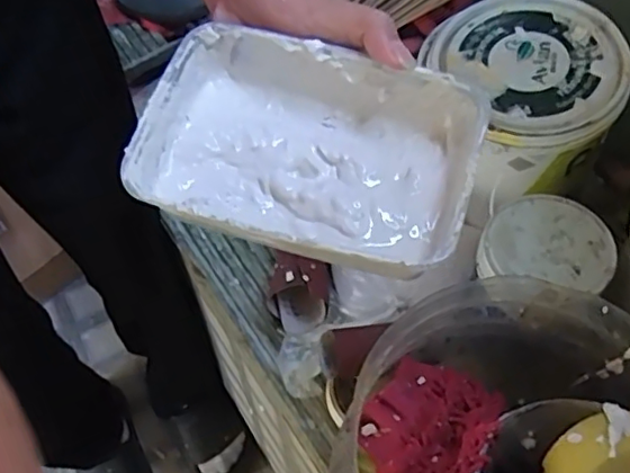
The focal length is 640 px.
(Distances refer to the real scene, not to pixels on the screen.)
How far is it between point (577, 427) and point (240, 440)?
0.76m

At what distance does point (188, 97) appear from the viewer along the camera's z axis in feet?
1.18

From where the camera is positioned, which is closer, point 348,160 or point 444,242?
point 444,242

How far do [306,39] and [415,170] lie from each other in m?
0.09

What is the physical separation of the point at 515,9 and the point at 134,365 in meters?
0.85

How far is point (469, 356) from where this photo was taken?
56.0 cm

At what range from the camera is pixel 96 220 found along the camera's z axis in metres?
0.65

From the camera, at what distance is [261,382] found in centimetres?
65.3

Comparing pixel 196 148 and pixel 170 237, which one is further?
pixel 170 237

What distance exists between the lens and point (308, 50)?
347 millimetres

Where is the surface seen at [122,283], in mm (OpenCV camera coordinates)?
(-216, 53, 727)

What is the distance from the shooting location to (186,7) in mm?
906

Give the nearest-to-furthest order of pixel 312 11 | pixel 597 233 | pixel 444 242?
pixel 444 242, pixel 312 11, pixel 597 233

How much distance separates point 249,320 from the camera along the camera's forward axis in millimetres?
671

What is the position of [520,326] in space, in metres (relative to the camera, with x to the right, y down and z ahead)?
(0.159, 0.069, 0.493)

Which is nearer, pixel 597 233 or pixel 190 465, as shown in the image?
pixel 597 233

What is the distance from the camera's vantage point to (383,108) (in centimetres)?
36.1

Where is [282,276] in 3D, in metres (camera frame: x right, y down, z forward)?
(-0.031, 0.039, 0.622)

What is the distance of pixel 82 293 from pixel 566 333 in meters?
1.01

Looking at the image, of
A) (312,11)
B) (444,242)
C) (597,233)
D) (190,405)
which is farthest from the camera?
(190,405)

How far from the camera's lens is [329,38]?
34.5cm

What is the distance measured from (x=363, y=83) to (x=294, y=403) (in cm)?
36.3

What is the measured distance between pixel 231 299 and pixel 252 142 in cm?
35.1
